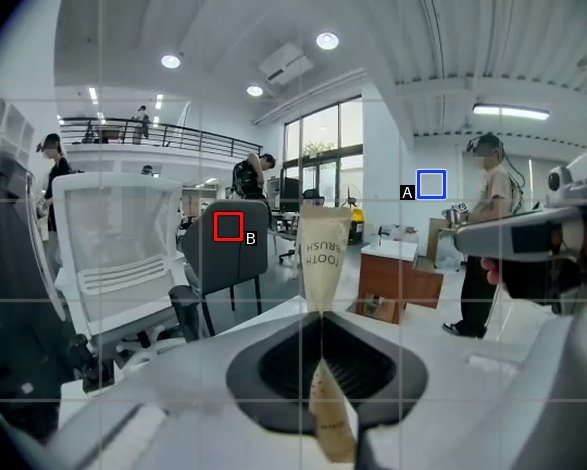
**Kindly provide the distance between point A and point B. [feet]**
Around 12.1ft

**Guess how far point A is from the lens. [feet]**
Around 8.3ft

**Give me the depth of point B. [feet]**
Around 2.2ft

